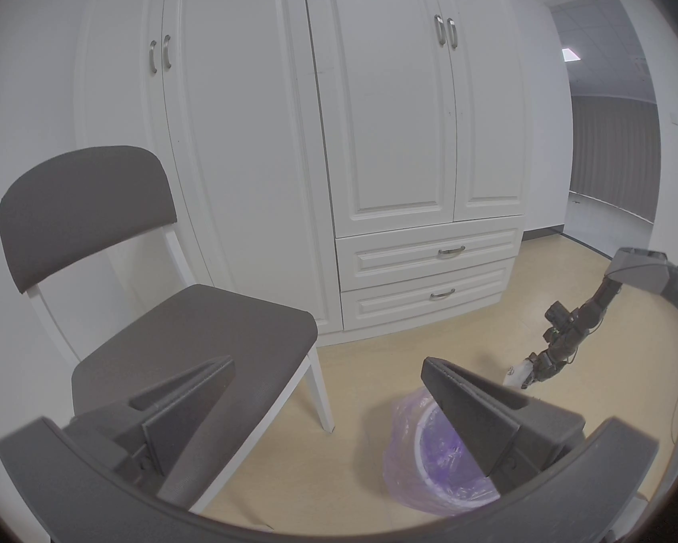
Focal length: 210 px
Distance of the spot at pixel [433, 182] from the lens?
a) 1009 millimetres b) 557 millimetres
b)
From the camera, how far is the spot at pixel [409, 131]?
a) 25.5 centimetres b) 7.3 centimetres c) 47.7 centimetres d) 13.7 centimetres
c)
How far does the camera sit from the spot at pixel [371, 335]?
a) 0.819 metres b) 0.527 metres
a)
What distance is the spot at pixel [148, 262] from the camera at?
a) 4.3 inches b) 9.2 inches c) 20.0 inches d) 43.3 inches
c)
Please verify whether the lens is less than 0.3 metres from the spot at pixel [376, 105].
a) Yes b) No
b)
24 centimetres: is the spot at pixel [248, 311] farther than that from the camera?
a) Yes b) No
a)
